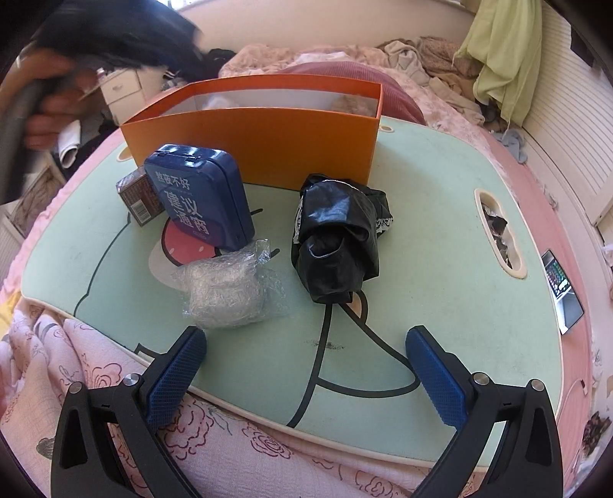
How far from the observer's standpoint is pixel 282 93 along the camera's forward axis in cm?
21.8

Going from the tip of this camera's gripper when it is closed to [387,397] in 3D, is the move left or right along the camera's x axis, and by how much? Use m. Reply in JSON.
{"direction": "right", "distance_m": 0.038}

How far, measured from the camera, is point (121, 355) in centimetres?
9.2

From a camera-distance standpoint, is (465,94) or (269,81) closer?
(269,81)

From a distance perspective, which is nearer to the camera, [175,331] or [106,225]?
[175,331]

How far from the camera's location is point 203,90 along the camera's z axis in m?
0.224

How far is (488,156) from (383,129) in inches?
12.69

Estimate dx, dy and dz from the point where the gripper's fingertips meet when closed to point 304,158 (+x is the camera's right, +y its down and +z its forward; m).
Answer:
(-0.002, -0.105, 0.018)

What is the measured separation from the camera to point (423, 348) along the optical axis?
3.47 inches

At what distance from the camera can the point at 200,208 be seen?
0.113 metres

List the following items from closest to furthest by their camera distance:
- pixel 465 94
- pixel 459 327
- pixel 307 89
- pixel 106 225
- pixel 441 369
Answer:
pixel 441 369
pixel 459 327
pixel 106 225
pixel 307 89
pixel 465 94

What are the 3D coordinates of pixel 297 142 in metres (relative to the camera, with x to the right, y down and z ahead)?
(-0.005, -0.075, 0.138)

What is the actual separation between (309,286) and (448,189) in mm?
175

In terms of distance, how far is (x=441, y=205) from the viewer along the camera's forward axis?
171mm

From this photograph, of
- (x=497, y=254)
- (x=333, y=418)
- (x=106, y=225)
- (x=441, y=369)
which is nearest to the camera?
(x=441, y=369)

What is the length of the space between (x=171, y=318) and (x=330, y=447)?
11.0 cm

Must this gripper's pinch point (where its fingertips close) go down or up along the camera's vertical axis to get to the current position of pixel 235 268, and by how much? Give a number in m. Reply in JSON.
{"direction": "up", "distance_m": 0.033}

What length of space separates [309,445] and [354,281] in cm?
8.0

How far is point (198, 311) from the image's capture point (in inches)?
3.94

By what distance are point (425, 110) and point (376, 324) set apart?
72.8cm

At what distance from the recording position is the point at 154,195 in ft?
0.504

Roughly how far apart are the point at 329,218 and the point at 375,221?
29 millimetres

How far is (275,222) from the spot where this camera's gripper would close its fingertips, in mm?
72

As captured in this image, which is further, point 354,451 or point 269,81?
point 269,81

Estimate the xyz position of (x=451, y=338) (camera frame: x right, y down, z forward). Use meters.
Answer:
(0.082, 0.044, 0.111)

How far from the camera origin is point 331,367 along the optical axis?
0.106 meters

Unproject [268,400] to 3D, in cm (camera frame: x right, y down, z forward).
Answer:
(-1.8, 6.6, 9.7)
